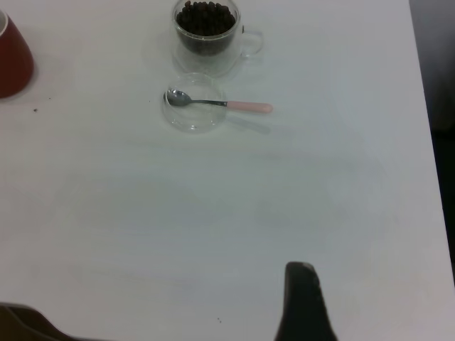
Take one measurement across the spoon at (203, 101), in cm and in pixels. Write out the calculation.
Real size ≈ 14.2 cm
Edges: (166, 96), (269, 112)
Size in pixels = √((269 − 166)² + (112 − 96)²) = 104 px
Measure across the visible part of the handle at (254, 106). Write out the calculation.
Real size ≈ 6.3 cm
Edges: (226, 103), (272, 109)
Size in pixels = √((272 − 226)² + (109 − 103)²) = 46 px
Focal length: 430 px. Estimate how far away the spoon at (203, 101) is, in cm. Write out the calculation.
Depth = focal length × real size ÷ size in pixels = 430 × 14.2 ÷ 104 = 58.7 cm
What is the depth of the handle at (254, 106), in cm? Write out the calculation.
Depth = focal length × real size ÷ size in pixels = 430 × 6.3 ÷ 46 = 58.9 cm
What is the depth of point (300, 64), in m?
0.632
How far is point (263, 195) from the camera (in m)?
0.527
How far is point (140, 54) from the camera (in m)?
0.629
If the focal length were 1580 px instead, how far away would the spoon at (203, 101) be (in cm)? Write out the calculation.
Depth = focal length × real size ÷ size in pixels = 1580 × 14.2 ÷ 104 = 215.7 cm
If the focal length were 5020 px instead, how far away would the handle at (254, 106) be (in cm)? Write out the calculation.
Depth = focal length × real size ÷ size in pixels = 5020 × 6.3 ÷ 46 = 687.5 cm
